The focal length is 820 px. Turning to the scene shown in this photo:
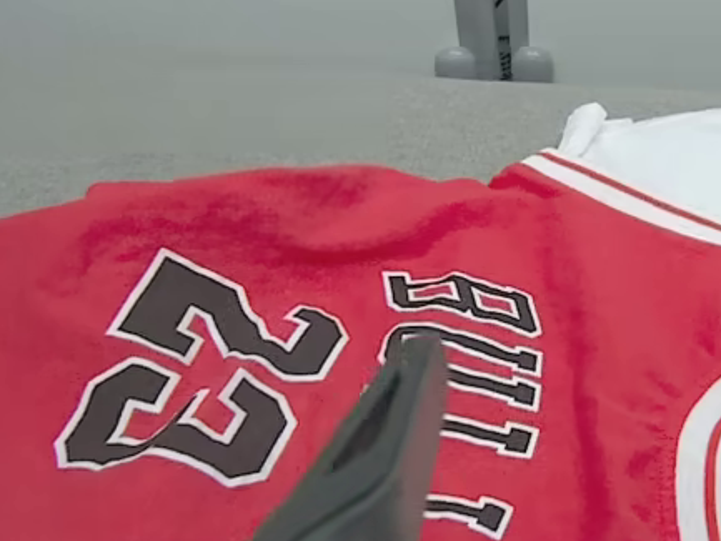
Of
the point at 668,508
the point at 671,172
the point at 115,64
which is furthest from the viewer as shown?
the point at 115,64

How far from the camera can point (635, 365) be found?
0.895 ft

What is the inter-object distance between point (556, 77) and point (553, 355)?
0.54 m

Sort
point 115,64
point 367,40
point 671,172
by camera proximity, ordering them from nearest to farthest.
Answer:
point 671,172, point 115,64, point 367,40

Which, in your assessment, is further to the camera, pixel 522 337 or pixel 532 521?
pixel 522 337

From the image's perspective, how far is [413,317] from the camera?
31.0 cm

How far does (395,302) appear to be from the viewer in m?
0.32

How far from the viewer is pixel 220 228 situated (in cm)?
34.2

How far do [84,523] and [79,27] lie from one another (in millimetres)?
709

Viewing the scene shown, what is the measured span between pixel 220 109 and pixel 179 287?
19.4 centimetres

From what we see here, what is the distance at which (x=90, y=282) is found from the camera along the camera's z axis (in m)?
0.33

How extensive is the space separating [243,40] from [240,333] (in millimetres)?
581

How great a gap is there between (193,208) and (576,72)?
1.716ft

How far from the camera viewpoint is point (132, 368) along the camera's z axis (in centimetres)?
30.0

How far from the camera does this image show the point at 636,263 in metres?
0.31

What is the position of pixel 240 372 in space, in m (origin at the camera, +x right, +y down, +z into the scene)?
(-0.038, 0.034, 0.297)

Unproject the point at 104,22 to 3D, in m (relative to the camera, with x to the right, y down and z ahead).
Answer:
(-0.231, -0.233, 0.865)

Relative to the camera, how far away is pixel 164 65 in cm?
54.7

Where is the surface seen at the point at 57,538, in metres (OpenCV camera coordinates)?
(-0.080, 0.074, 0.253)

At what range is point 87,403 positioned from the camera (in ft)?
0.96

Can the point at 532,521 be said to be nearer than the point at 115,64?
Yes

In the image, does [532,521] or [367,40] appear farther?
[367,40]

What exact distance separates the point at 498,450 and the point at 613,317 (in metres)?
0.07
